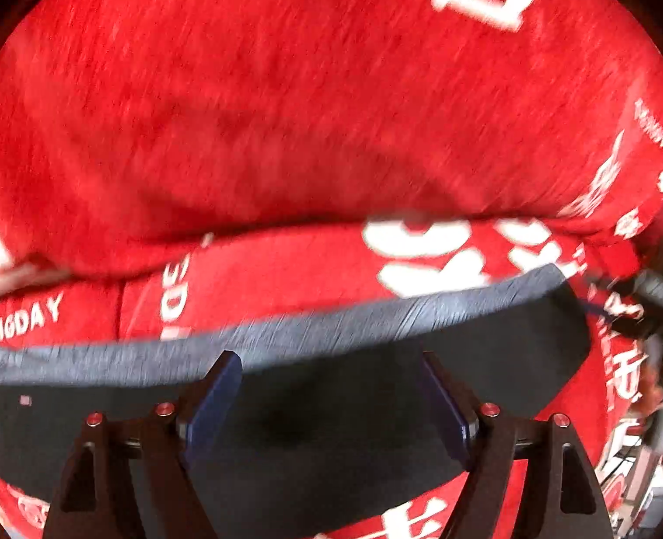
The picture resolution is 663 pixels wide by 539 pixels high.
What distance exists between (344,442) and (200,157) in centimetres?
21.2

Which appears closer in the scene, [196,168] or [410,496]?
[196,168]

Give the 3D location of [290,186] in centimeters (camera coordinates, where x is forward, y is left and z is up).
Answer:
(16.0, 2.5, 5.1)

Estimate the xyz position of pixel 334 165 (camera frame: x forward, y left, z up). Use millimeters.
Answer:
(151, -2, 61)

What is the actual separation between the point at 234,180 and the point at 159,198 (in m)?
0.051

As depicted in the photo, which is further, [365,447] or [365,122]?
[365,447]

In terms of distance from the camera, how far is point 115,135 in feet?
0.288

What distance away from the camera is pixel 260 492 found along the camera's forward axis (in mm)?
151

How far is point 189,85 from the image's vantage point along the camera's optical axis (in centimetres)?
8.4

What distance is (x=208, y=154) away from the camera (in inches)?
4.68

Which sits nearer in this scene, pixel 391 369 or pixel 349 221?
pixel 391 369

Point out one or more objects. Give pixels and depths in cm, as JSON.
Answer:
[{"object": "red cover", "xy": [282, 137], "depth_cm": 12.2}, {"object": "pants", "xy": [369, 377], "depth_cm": 19.7}]

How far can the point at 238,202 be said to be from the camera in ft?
0.535

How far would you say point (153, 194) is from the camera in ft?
0.439

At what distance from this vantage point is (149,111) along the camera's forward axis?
0.285 ft

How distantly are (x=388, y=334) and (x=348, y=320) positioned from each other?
3.5 centimetres

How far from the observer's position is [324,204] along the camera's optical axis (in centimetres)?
19.4

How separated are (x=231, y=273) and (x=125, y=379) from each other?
0.139 metres
